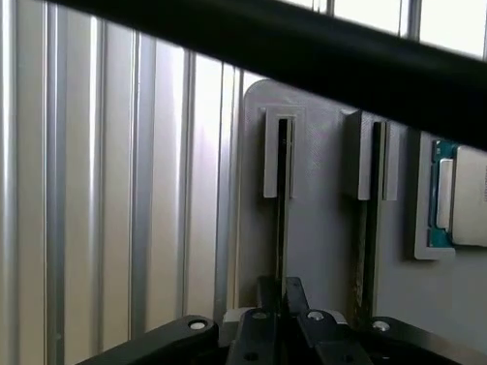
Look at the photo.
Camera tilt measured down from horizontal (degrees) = 88
